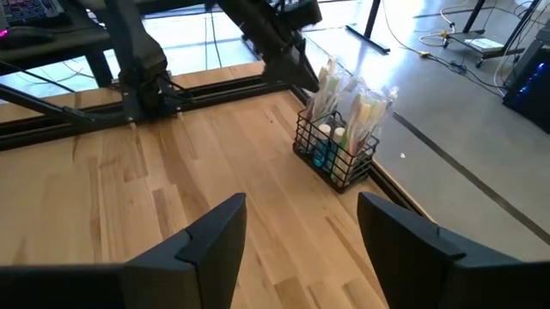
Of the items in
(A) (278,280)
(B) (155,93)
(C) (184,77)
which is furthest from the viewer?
(C) (184,77)

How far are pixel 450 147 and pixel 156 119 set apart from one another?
2.011 m

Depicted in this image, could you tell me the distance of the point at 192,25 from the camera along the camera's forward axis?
10.567 ft

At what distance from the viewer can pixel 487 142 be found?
80.55 inches

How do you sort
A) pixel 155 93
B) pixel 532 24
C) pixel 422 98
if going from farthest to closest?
pixel 532 24 > pixel 422 98 > pixel 155 93

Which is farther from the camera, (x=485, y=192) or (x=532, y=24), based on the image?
(x=532, y=24)

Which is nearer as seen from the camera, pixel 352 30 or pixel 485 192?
pixel 485 192

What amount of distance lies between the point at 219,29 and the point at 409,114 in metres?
2.262

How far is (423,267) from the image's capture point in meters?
0.067

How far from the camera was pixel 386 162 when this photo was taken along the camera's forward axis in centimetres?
182.9

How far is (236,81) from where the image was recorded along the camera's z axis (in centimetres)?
78.7

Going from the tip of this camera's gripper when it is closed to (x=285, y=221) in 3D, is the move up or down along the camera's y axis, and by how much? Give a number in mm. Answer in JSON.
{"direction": "down", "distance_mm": 100}

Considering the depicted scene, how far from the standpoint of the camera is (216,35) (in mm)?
3049

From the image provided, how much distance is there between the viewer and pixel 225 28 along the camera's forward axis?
320.0 cm

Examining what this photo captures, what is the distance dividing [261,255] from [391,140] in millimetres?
1788

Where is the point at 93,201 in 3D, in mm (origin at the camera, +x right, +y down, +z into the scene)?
(-334, 84, 492)

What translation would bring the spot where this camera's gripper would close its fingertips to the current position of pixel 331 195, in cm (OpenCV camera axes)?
(8.8, 6.1, 42.9)

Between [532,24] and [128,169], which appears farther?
[532,24]

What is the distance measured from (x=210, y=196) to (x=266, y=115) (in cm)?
27.7

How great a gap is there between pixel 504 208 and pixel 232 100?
1737 millimetres

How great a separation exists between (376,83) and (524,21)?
166.5 centimetres

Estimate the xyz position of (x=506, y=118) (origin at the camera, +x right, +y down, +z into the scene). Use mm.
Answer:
(1877, -294, 2282)

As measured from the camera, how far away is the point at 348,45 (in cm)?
315.7

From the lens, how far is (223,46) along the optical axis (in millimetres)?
2857

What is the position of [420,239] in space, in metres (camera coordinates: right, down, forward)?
(0.034, 0.021, 0.067)

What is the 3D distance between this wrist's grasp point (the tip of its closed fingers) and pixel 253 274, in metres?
0.356

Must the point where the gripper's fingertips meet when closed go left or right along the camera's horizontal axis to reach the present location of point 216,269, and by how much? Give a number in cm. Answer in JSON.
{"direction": "left", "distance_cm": 2.7}
